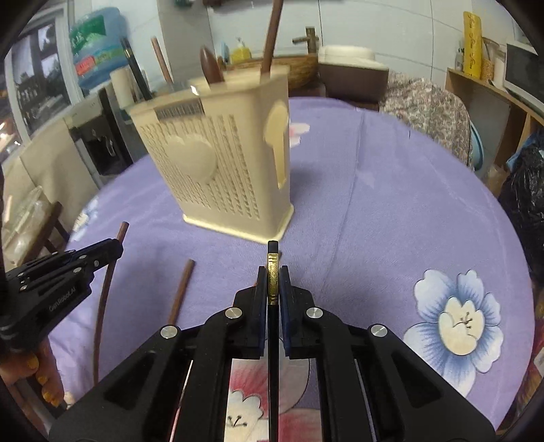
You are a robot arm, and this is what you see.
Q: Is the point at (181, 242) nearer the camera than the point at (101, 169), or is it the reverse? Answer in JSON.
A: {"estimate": "point at (181, 242)"}
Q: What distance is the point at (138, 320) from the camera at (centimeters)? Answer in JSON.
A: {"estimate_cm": 16.3}
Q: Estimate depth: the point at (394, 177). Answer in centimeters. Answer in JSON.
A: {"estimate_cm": 26.0}
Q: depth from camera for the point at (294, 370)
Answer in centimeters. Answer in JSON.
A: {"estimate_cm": 12.7}
